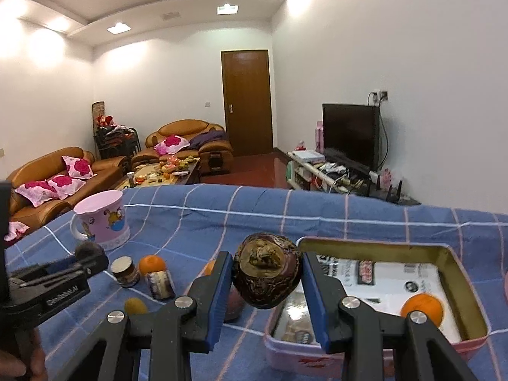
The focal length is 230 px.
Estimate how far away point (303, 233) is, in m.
0.316
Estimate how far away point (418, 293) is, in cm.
21.6
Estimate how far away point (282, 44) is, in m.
3.257
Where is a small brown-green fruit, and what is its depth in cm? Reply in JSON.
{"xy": [136, 305], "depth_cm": 20.5}
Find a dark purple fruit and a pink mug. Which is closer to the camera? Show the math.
Dark purple fruit: at (267, 272), depth ≈ 10.5 cm
Pink mug: at (102, 219), depth ≈ 31.7 cm
Depths: 10.5 < 31.7
Closer: dark purple fruit
